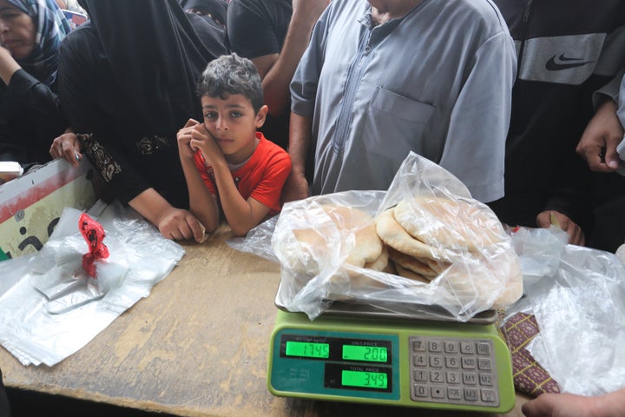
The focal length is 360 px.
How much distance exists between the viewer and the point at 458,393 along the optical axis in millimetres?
511

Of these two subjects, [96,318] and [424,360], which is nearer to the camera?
[424,360]

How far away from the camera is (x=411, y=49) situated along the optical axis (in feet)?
2.67

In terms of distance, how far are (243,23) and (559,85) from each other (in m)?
0.89

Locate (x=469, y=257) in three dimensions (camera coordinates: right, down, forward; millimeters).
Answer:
(252, 79, 580)

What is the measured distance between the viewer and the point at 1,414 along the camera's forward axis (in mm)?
564

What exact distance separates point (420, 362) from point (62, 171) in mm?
1056

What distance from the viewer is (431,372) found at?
53 centimetres

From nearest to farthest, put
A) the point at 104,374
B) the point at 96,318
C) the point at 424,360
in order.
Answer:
the point at 424,360 < the point at 104,374 < the point at 96,318

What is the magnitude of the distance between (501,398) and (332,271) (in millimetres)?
294

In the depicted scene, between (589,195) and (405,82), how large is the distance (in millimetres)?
676

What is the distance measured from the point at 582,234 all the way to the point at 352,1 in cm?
91

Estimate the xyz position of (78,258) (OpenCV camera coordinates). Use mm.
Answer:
(-578, 123, 892)

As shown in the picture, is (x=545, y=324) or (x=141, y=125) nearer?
(x=545, y=324)

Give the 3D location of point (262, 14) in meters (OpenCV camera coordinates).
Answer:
(-0.14, -0.56, 1.05)

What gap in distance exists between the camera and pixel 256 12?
3.41 ft

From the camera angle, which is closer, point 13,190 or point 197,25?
point 13,190

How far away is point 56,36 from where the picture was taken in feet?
4.18

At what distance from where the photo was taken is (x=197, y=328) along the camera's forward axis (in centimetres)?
74

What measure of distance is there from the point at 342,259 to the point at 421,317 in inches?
5.8

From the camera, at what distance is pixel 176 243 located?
1006 millimetres

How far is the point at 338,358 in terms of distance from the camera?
55 cm

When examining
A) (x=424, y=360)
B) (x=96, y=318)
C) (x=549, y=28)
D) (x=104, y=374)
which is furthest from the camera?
(x=549, y=28)
